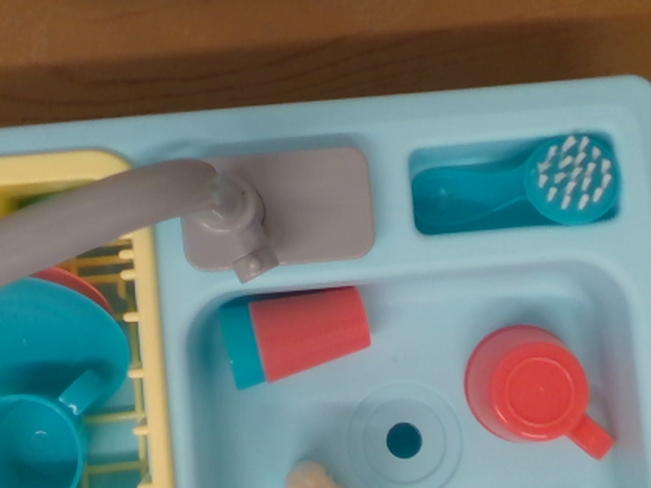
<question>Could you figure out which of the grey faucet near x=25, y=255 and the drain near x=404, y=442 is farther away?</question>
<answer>The drain.</answer>
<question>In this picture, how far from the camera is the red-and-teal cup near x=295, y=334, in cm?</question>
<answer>45 cm.</answer>
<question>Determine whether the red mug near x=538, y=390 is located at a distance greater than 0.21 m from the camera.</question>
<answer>Yes.</answer>
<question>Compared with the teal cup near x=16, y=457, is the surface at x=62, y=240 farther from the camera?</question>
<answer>No.</answer>
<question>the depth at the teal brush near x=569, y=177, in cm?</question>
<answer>42 cm.</answer>
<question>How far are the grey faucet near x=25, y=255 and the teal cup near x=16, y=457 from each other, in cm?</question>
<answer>25 cm.</answer>
